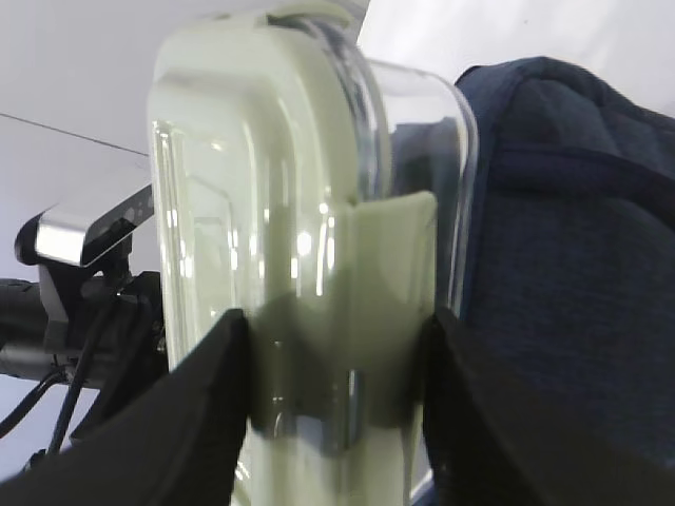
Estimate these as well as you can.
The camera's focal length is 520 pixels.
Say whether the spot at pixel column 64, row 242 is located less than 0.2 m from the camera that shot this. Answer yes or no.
no
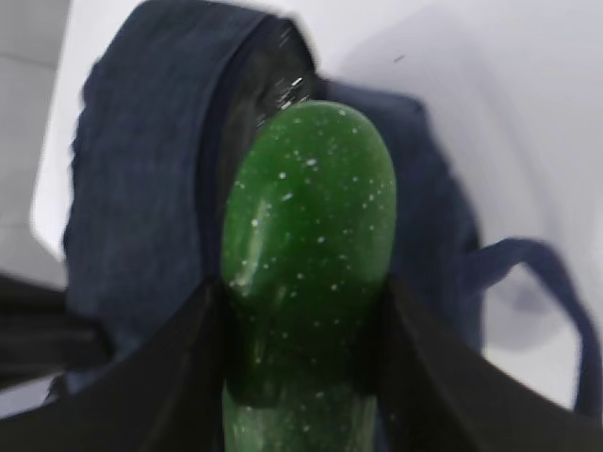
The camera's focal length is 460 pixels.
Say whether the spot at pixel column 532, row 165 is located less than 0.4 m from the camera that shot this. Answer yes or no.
yes
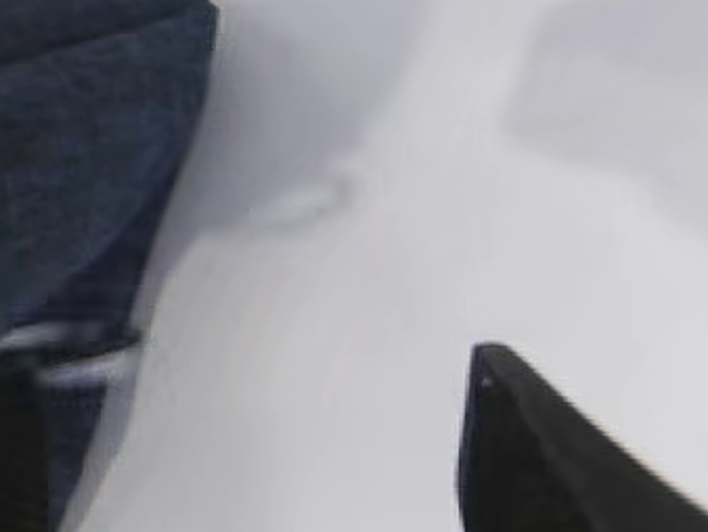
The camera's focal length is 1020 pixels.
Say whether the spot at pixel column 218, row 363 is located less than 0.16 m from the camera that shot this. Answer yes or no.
no
